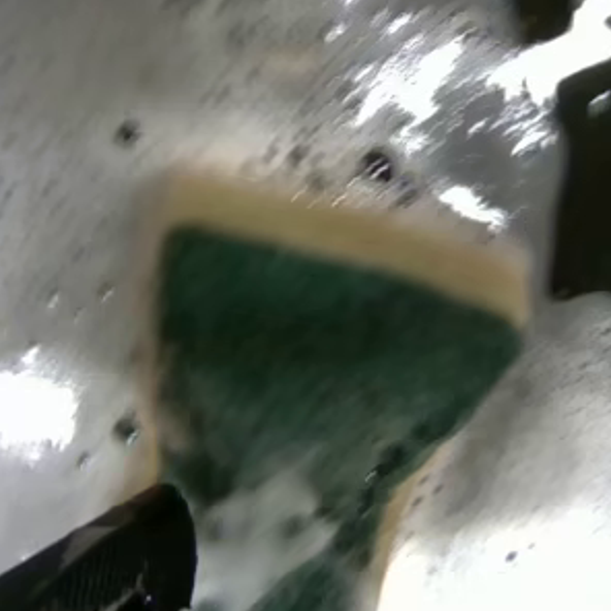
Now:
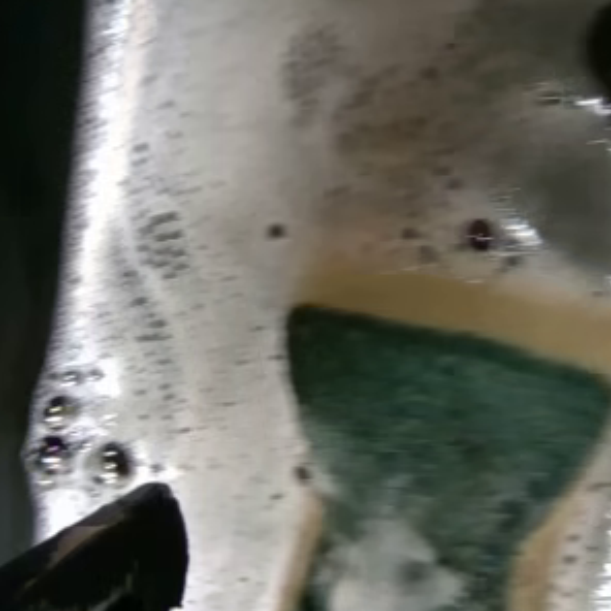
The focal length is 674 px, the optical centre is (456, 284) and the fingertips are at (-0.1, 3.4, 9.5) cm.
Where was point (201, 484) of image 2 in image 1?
out of view
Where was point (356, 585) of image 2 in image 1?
[218, 548]
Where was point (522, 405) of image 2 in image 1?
[428, 348]
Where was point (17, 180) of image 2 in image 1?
out of view
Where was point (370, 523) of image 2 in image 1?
[247, 477]
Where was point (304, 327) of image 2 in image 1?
[188, 251]
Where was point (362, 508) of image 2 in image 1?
[237, 462]
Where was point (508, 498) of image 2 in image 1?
[395, 442]
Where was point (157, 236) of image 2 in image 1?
out of view
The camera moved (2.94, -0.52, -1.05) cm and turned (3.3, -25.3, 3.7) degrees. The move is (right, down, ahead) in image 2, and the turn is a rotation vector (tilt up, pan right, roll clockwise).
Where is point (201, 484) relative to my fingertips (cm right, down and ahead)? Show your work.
Match in image 1: out of view, so can't triangulate
Depth ~ 13.9 cm
Right of the camera = (x - centre x) * depth / focal length = (201 - 456) * 13.9 / 674 = -5.3 cm
Down from the camera = (y - centre y) * depth / focal length = (484 - 284) * 13.9 / 674 = 4.1 cm
From the fingertips = (right, down, depth) - fingertips = (-5.3, 4.1, 13.9) - (-0.1, 3.4, 9.5) = (-5.2, 0.7, 4.4) cm
Between the fingers? no
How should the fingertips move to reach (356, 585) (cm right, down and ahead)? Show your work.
Match in image 1: (218, 548)
Lens distortion: small
Corrected for the turn = (218, 548) rotated by (-3.3, 25.3, -3.7) degrees = (541, 585)
Shift in x = 541 - 356 = 185 px
Pixels from centre = 541 - 456 = 85 px
Depth = (focal length * move right - pixels from centre * move ahead) / shift = (674 * 2.94 - 85 * (-1.05)) / 185 = (1981.56 - (-89.25)) / 185 = 2070.81 / 185 = 11.2 cm
Right of the camera = (x - centre x) * depth / focal length = (356 - 456) * 11.2 / 674 = -1.7 cm
Down from the camera = (y - centre y) * depth / focal length = (585 - 284) * 11.2 / 674 = 5.0 cm
From the fingertips = (right, down, depth) - fingertips = (-1.7, 5.0, 11.2) - (-0.1, 3.4, 9.5) = (-1.6, 1.6, 1.7) cm
Between the fingers? no
